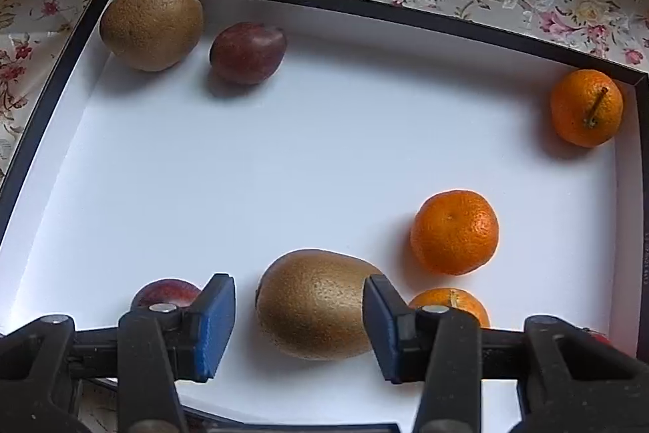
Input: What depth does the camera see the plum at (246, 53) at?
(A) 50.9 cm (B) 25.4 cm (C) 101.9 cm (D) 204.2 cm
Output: (B) 25.4 cm
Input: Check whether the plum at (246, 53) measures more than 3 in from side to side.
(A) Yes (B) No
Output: (B) No
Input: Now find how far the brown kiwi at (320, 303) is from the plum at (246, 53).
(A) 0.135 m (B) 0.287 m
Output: (A) 0.135 m
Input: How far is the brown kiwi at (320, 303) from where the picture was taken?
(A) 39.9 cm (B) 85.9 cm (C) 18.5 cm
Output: (C) 18.5 cm
